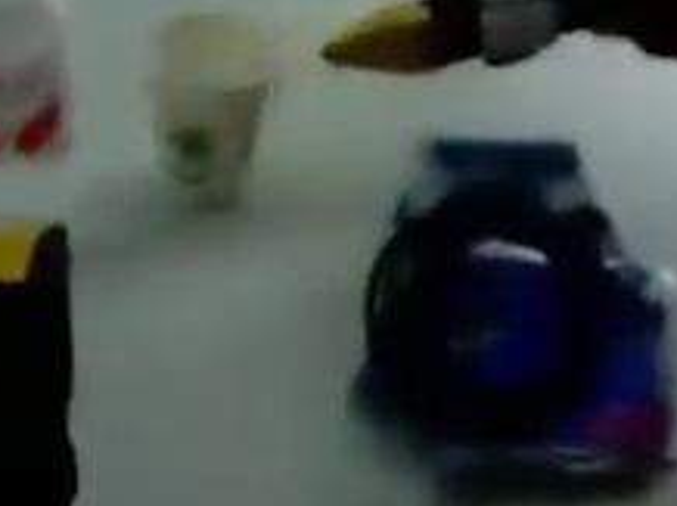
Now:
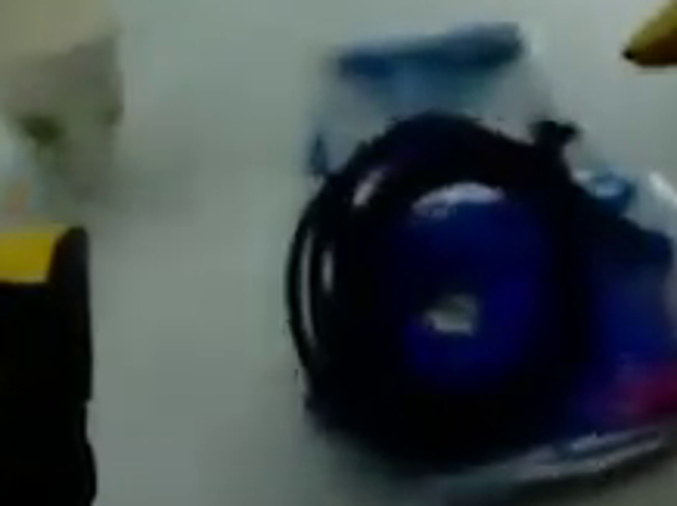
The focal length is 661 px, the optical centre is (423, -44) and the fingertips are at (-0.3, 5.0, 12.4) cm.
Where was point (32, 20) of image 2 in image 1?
[207, 61]
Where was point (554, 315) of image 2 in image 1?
[565, 353]
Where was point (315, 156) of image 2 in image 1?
[399, 209]
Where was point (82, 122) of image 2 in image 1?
[227, 149]
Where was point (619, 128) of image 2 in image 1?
[645, 232]
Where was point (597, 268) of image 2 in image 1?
[604, 327]
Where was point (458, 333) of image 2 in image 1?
[487, 353]
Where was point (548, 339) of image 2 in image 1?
[556, 370]
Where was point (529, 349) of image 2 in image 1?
[541, 374]
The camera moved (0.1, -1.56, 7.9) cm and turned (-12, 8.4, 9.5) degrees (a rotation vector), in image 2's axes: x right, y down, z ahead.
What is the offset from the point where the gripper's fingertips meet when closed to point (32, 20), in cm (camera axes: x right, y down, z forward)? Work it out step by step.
Same point in image 1: (207, 61)
Lens distortion: too large to triangulate
Depth ≈ 21.7 cm
Right of the camera ≈ -14.8 cm
Down from the camera ≈ 2.4 cm
From the fingertips = (right, down, depth) - fingertips = (-14.8, 2.4, 21.7) - (-0.3, 5.0, 12.4) = (-14.5, -2.6, 9.3) cm
Between the fingers? no
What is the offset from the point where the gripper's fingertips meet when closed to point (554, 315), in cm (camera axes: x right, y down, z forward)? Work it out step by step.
Same point in image 1: (565, 353)
Lens distortion: too large to triangulate
Depth ≈ 19.7 cm
Right of the camera ≈ 4.4 cm
Down from the camera ≈ 12.2 cm
From the fingertips = (right, down, depth) - fingertips = (4.4, 12.2, 19.7) - (-0.3, 5.0, 12.4) = (4.7, 7.2, 7.3) cm
Between the fingers? no
